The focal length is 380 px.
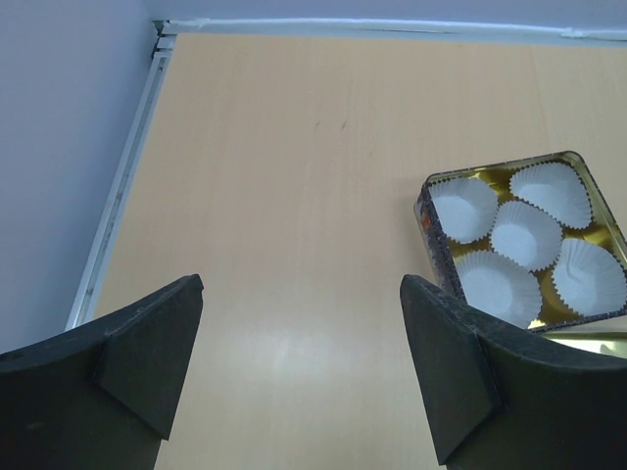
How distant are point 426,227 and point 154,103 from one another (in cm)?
39.4

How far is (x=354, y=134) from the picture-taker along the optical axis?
474mm

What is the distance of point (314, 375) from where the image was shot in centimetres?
36.7

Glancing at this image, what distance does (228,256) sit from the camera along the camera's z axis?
1.364 ft

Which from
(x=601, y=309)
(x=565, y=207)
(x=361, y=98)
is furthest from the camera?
(x=361, y=98)

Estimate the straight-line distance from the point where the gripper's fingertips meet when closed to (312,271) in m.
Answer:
0.258

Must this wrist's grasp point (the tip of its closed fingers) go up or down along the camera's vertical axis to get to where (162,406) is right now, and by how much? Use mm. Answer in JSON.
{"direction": "down", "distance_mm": 33}

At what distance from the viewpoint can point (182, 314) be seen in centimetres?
12.9

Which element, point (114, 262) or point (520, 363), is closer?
point (520, 363)

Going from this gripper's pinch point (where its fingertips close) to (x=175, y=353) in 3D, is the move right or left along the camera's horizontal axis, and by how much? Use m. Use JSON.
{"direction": "left", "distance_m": 0.039}

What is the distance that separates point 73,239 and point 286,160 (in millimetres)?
262

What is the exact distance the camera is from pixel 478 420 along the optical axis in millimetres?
82

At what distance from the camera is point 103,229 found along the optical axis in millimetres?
458

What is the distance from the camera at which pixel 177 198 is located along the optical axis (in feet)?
1.462

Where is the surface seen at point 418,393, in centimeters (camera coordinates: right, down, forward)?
(9.6, 14.3, 35.8)

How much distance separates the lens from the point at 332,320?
1.268ft

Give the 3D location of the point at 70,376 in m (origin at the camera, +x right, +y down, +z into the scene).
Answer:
(-0.046, 0.026, 0.071)

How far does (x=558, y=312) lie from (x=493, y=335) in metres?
0.325

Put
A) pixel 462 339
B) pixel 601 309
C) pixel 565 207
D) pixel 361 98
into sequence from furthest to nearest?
pixel 361 98 → pixel 565 207 → pixel 601 309 → pixel 462 339

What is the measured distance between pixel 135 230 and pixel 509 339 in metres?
0.427

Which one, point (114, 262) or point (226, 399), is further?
point (114, 262)

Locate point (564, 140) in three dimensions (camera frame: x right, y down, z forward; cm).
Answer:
(30.3, -12.2, 46.3)

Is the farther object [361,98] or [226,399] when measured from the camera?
[361,98]

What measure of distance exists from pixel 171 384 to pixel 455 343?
86 mm

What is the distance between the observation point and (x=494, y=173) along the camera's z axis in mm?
410

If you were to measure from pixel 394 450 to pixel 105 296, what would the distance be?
0.325 metres

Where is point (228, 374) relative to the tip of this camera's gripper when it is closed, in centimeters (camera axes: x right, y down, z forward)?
(-7.8, 11.3, 21.9)
